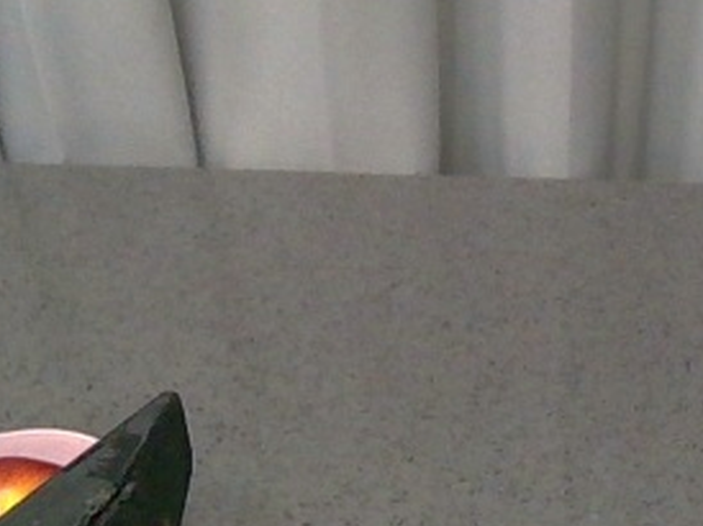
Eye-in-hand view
What is the distance between pixel (203, 191) and pixel (475, 504), measured point to point (metres)? That's roughly 0.338 m.
how far away is pixel (475, 504) from the camera in this shot
Give it in metres. Pixel (475, 504) sits about 0.471 m away.
In this picture, how far from the camera is pixel (509, 473) (metres)? 0.484 m.
Pixel (32, 37) is less than 0.48 m from camera, true? (yes/no) no
